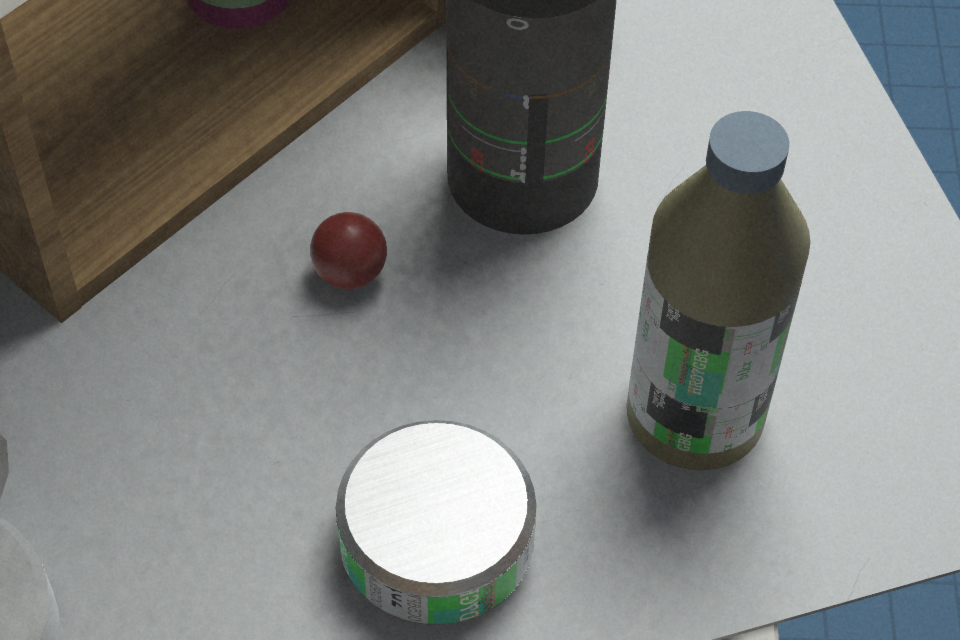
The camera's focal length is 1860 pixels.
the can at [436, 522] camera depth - 77.7 cm
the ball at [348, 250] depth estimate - 86.1 cm
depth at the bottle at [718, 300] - 72.8 cm
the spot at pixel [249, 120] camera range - 93.3 cm
